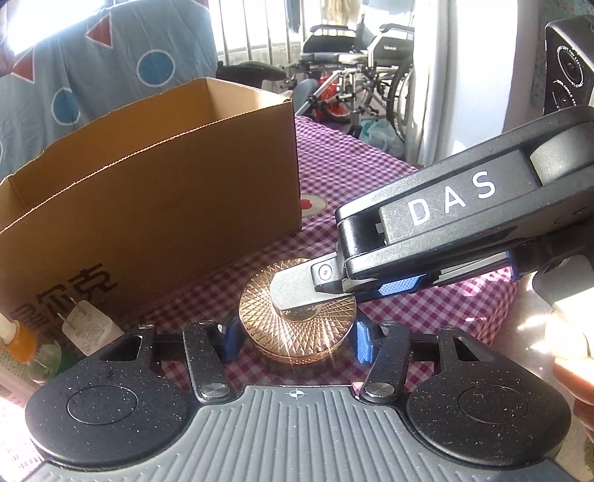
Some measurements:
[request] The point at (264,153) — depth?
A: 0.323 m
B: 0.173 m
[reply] B
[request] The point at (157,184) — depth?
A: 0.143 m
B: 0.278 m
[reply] A
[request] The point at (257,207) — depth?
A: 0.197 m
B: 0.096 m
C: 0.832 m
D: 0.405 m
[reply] A
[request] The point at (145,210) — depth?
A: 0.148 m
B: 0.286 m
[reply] A
